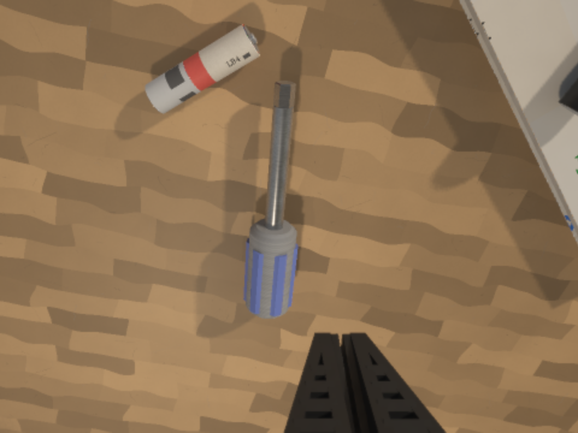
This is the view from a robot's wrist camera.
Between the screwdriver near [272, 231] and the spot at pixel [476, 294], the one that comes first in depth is the screwdriver near [272, 231].
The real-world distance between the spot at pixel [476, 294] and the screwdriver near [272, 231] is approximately 12.7 centimetres.
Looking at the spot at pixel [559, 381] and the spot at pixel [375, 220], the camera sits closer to the spot at pixel [375, 220].
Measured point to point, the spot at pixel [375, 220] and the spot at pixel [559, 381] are 17.4 centimetres apart.
